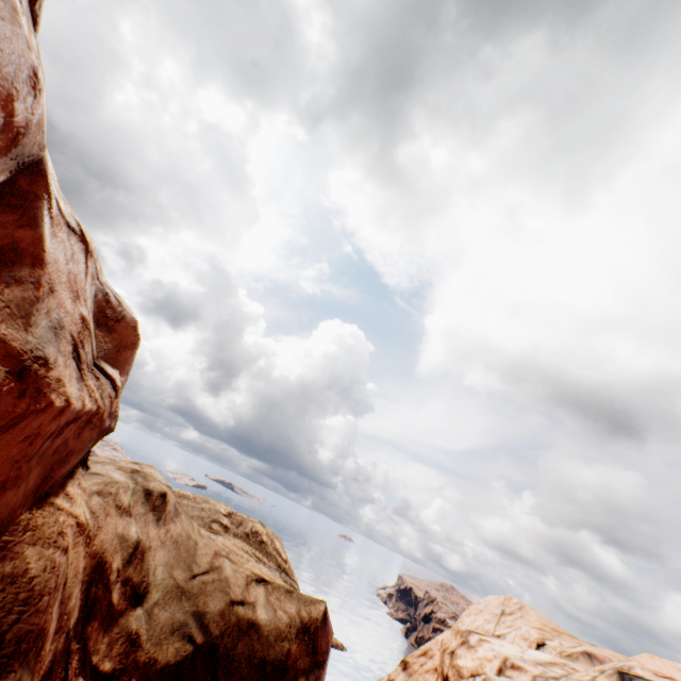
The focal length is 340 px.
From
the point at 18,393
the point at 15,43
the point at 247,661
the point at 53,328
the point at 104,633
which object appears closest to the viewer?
the point at 15,43

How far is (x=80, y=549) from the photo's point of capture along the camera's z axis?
5.07 metres

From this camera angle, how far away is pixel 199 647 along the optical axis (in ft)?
19.7

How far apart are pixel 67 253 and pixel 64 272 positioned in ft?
1.16

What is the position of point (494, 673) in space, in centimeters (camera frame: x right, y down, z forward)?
(1044, 2258, 2312)

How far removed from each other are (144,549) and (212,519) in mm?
4958

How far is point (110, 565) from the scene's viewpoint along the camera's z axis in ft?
18.7

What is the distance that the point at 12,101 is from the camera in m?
2.98

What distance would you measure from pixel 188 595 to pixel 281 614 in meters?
2.03

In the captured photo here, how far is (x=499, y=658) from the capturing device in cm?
2358

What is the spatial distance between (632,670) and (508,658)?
9032mm

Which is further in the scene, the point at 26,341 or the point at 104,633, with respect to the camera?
the point at 104,633

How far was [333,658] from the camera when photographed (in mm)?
75375

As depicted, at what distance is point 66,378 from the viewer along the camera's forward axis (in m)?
4.62

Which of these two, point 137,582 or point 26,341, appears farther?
point 137,582

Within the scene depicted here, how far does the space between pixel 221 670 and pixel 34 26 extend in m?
9.30

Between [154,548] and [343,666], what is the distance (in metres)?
93.3

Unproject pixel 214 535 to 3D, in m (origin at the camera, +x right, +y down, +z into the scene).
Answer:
(-3.76, 5.83, 10.16)

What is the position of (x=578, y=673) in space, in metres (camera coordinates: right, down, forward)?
(12.71, 17.78, 18.20)

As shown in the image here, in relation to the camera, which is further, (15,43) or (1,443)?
(1,443)

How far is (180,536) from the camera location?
833cm

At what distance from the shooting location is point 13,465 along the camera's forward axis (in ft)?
12.7

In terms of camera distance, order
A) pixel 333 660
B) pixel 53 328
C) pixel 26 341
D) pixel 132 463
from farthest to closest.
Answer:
pixel 333 660 → pixel 132 463 → pixel 53 328 → pixel 26 341
